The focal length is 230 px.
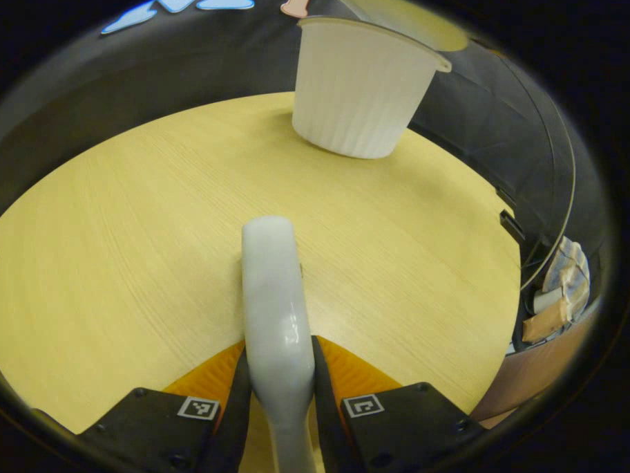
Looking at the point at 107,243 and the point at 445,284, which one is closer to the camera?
the point at 107,243

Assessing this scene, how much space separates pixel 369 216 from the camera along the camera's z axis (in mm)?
226

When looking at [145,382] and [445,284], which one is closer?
[145,382]

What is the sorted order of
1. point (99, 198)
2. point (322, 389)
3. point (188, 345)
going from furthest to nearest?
1. point (99, 198)
2. point (188, 345)
3. point (322, 389)

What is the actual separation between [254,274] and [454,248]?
236mm

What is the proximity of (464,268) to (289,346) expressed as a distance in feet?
0.746

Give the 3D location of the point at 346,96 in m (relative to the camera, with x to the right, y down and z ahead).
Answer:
(0.045, -0.183, 0.208)

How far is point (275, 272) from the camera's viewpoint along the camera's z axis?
0.402 ft

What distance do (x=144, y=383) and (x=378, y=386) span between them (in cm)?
15.3

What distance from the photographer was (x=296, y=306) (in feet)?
0.375

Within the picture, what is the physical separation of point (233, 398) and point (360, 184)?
10.10 inches

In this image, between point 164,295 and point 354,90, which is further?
point 354,90

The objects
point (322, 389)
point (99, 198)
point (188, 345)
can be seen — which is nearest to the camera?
point (322, 389)

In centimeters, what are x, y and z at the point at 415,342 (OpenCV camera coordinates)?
(9.0, 9.9, 15.4)

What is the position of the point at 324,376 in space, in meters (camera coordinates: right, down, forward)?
(0.008, 0.078, 0.090)

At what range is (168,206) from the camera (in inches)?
7.00

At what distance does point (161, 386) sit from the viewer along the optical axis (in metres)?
0.088

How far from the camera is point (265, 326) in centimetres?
10.4

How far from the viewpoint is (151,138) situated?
24.0 cm

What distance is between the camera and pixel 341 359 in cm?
10.5

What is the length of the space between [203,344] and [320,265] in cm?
11.3

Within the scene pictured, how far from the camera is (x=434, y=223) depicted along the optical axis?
0.817 ft

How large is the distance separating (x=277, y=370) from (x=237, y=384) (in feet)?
0.072
